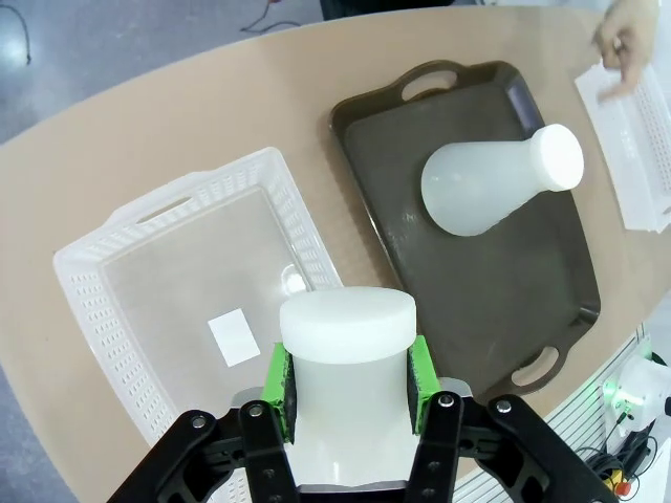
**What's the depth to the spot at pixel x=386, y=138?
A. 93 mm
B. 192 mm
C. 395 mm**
C

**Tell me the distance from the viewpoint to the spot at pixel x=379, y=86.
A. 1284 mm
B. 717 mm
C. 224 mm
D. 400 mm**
D

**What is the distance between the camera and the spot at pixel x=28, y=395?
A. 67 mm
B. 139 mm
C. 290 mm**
C

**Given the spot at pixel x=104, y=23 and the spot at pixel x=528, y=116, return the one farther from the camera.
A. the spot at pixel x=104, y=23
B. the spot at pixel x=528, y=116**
A

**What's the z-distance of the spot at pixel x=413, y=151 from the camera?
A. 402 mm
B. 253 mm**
A

